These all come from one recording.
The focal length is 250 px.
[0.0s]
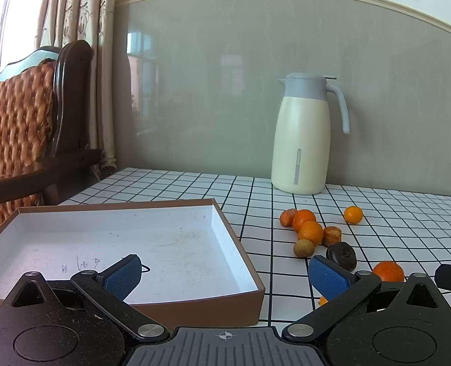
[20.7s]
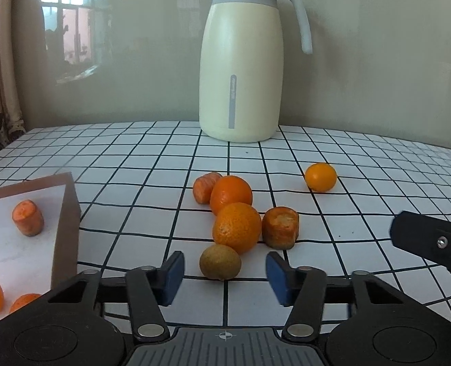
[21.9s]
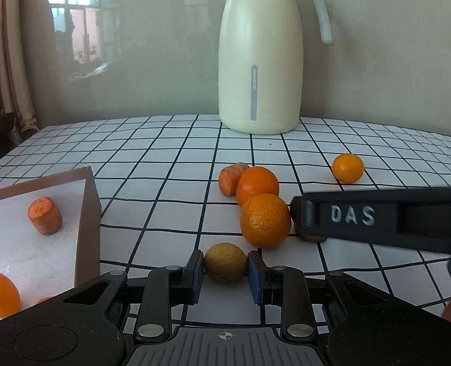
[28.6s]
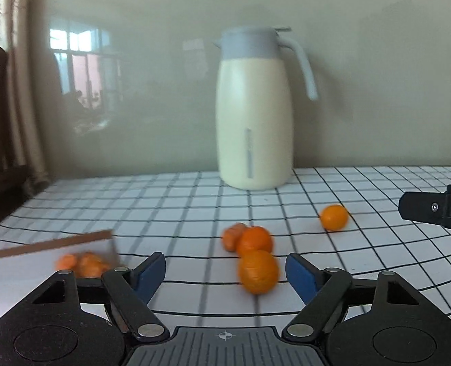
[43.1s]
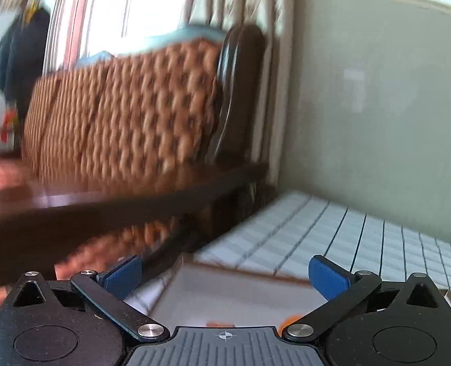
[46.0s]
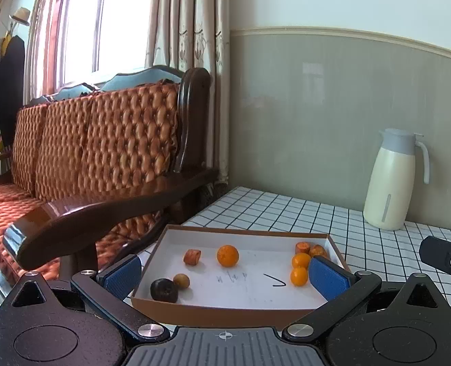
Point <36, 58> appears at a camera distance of 50 in.
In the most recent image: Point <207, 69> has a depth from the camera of 31 in.
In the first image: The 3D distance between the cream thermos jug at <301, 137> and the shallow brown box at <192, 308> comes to 17 in.
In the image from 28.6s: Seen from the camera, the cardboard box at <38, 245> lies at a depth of 8 in.
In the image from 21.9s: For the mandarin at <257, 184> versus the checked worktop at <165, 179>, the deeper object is the checked worktop.
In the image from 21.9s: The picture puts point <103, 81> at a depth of 19 in.
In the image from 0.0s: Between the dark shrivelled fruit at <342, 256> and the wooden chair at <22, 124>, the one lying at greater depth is the wooden chair.
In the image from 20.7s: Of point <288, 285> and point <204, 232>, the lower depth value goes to point <288, 285>.
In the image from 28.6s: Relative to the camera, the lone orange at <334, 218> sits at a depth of 11 in.
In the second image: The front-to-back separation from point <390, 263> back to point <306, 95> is 12 in.
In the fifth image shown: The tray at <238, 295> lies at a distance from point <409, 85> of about 22 in.
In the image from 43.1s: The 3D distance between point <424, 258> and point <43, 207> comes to 22 in.
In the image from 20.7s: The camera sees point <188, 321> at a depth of 6 in.
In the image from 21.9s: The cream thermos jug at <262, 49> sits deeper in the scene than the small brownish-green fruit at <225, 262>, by 7 in.
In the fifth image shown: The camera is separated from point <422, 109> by 17 in.
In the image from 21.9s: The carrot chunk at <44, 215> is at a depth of 7 in.
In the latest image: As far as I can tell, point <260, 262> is 18 in from the camera.
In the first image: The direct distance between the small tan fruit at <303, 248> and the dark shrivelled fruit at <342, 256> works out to 2 in.
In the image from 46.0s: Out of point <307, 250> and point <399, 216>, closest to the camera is point <307, 250>.
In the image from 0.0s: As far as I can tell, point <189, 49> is 25 in from the camera.
